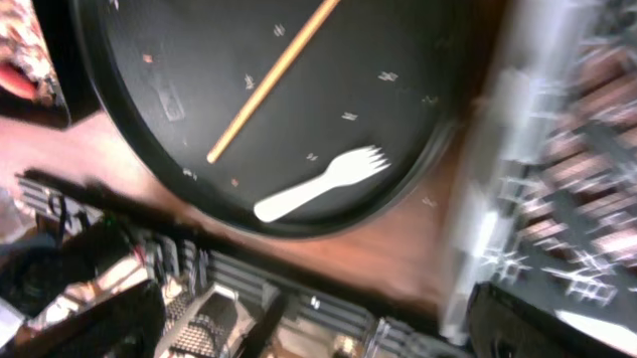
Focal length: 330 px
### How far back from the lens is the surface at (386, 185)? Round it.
30 centimetres

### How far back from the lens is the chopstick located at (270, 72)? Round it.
29 centimetres

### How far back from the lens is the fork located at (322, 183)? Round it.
32 centimetres

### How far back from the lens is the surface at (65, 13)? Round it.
32 centimetres

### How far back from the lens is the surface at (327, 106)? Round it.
29 centimetres

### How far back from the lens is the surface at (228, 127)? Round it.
33 centimetres

